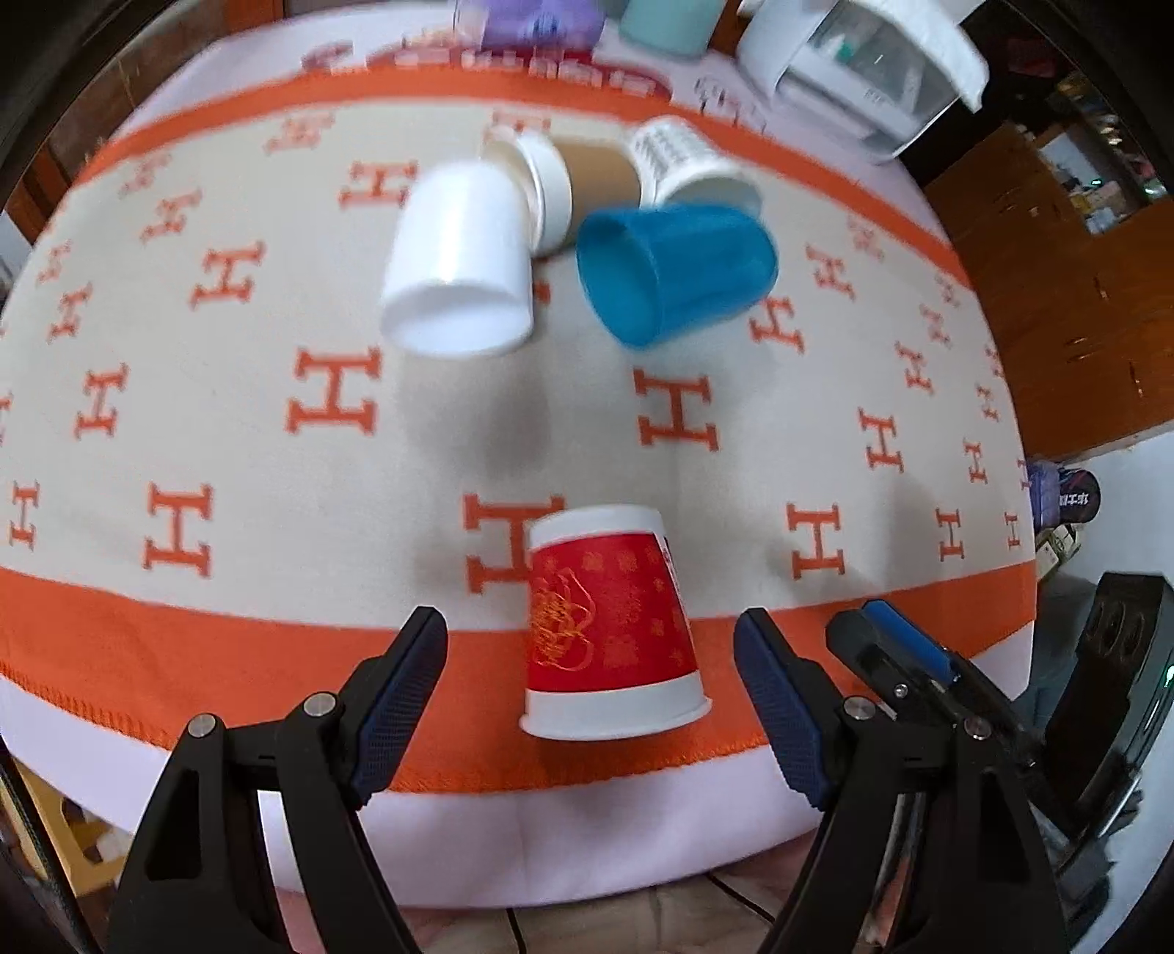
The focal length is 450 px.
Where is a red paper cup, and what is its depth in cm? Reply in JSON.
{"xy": [608, 624], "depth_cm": 14.0}
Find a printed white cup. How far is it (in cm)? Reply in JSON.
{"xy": [682, 158], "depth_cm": 20.0}
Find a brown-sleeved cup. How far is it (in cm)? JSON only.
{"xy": [579, 175], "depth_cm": 17.7}
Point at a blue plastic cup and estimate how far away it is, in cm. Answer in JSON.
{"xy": [676, 271], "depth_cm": 18.1}
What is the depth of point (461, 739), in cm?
17.1
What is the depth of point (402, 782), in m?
0.159
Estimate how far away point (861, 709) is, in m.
0.067
